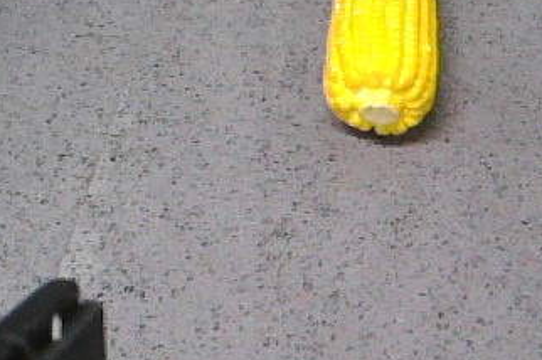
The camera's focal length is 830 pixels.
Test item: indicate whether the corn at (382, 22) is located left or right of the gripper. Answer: Right
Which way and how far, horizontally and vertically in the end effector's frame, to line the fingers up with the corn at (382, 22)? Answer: 2.6 centimetres right, 2.4 centimetres down
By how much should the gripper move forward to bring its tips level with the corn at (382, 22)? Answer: 26.2 centimetres
